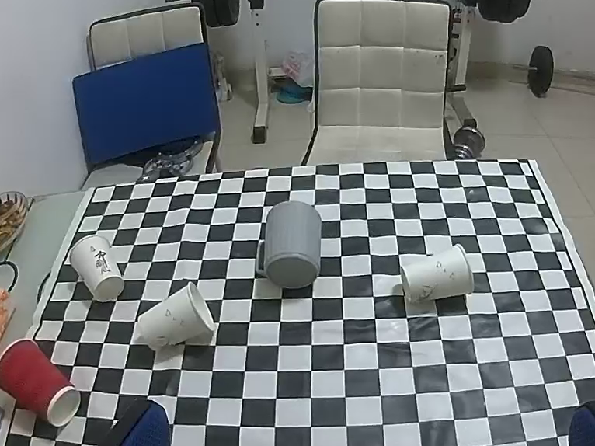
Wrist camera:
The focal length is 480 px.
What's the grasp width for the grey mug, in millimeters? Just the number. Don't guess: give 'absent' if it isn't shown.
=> 84
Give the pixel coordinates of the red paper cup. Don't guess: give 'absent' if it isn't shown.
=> (36,381)
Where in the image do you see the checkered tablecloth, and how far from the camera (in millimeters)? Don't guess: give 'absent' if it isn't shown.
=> (342,423), 576 mm
